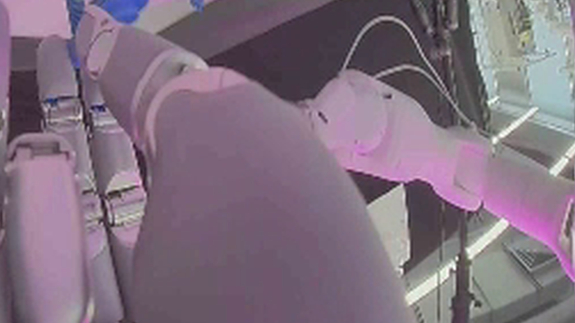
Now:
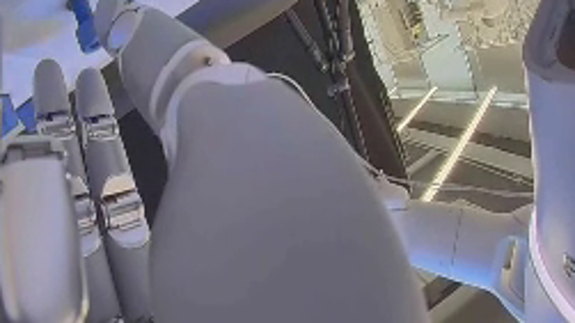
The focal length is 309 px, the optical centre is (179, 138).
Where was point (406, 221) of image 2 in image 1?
[488, 168]
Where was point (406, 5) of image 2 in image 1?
[517, 9]
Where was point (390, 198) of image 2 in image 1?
[477, 143]
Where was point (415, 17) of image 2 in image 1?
[525, 23]
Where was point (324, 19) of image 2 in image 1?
out of view
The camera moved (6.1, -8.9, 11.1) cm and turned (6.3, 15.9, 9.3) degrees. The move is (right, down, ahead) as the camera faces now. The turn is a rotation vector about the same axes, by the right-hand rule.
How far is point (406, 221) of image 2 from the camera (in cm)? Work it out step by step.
Match in image 1: (488, 168)
Lens distortion: too large to triangulate
Depth by eye ≈ 39.7 cm
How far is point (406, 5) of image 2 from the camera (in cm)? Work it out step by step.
Match in image 1: (517, 9)
Lens distortion: too large to triangulate
Depth by eye ≈ 245.7 cm
